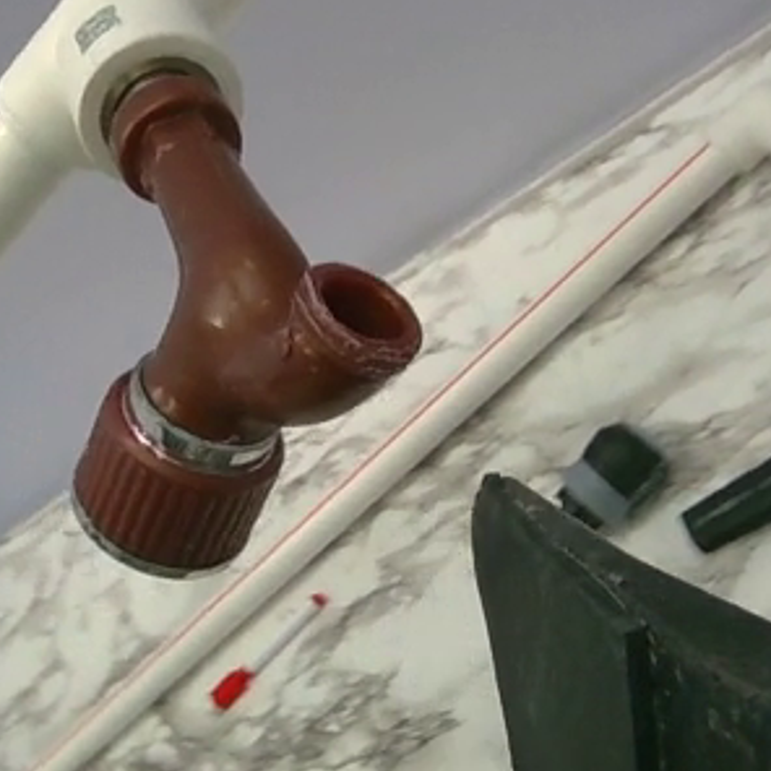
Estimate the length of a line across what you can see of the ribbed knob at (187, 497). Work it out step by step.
Real size ≈ 3.5 cm
Opposite edges: (83, 449), (251, 526)
Size in the image = √((251 - 83)² + (526 - 449)²) = 185 px
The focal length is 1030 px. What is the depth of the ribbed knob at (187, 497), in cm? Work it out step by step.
Distance from the camera = focal length × real size / size in the image = 1030 × 3.5 / 185 = 19.5 cm
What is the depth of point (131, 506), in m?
0.185
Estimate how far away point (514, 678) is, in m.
0.126
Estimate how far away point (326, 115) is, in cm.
65.7
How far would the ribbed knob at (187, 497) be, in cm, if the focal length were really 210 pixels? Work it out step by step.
Distance from the camera = focal length × real size / size in the image = 210 × 3.5 / 185 = 4.0 cm
